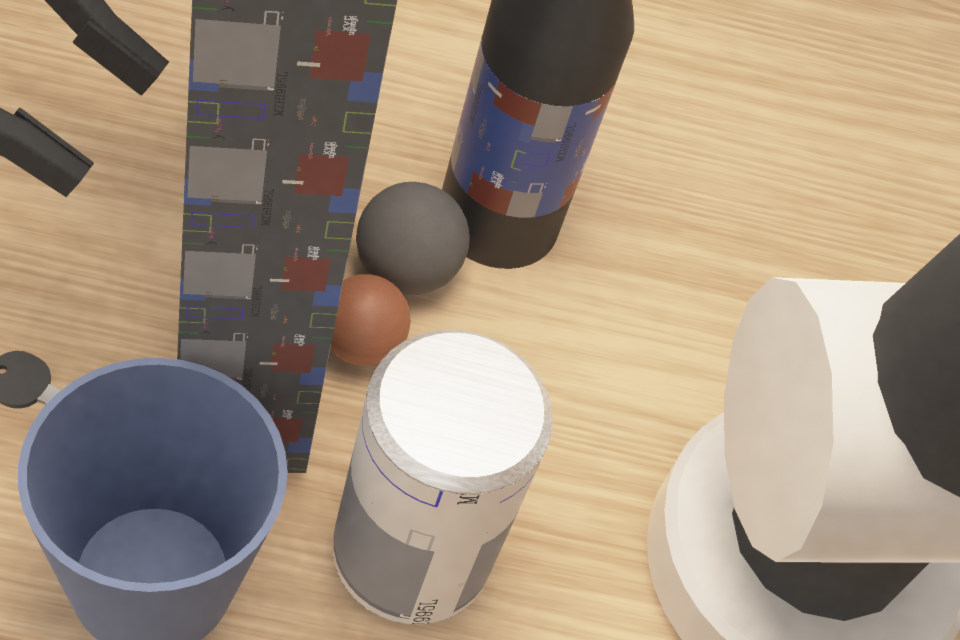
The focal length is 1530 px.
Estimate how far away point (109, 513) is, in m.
0.604
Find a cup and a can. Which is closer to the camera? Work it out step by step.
Cup: pixel (152, 495), depth ≈ 60.8 cm
Can: pixel (438, 473), depth ≈ 51.3 cm
Comparison: 51.3 < 60.8
Answer: can
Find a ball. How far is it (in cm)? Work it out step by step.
Location: (413, 237)
Edges: (388, 279), (441, 190)
Size in pixels = sqrt((441 - 388)^2 + (279 - 190)^2) = 104 px
Physical size ≈ 4.6 cm
Depth = focal length * physical size / size in pixels = 1530 * 4.6 / 104 = 67.7 cm
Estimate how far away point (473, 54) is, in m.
0.794
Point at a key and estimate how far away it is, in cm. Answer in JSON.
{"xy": [24, 380], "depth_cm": 63.7}
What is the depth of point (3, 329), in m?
0.652
